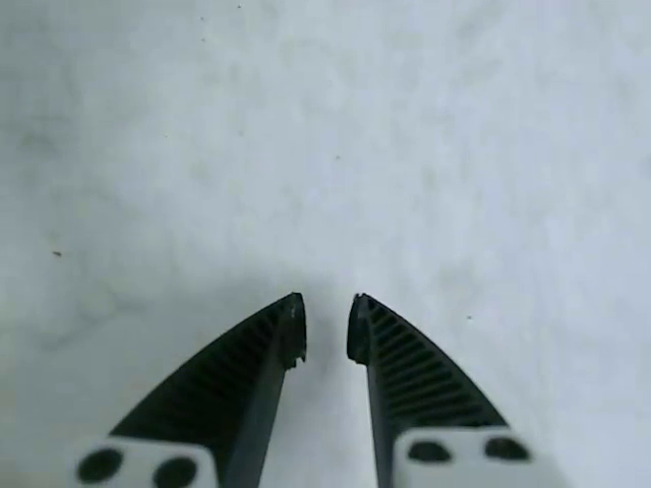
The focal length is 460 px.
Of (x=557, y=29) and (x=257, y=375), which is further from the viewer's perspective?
(x=557, y=29)

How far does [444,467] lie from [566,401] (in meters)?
0.092

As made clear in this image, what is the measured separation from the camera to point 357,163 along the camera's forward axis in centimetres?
15.0

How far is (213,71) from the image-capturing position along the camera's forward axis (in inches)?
6.00

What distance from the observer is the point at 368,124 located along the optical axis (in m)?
0.151

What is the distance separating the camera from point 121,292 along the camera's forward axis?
0.145m

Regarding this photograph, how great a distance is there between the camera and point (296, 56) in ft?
0.501

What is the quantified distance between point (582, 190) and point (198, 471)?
5.48 inches

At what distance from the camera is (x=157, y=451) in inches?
2.93

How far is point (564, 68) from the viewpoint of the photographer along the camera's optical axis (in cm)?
15.3

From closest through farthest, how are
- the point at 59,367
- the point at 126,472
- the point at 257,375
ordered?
the point at 126,472
the point at 257,375
the point at 59,367

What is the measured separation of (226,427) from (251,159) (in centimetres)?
9.0

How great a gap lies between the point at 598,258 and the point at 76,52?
0.186 metres

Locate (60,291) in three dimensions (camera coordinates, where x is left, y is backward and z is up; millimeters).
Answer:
(86, -145, -15)

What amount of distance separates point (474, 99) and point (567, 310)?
0.076 metres

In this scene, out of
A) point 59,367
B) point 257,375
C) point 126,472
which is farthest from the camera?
point 59,367

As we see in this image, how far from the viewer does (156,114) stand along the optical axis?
15.2 cm

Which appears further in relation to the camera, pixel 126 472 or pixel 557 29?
pixel 557 29

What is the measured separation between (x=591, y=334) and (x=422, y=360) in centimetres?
7.9

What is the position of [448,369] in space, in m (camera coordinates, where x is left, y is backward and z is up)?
(-0.024, -0.100, -0.027)

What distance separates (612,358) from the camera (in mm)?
150

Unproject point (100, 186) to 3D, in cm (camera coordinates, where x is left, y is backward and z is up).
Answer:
(7.6, -14.9, 1.9)
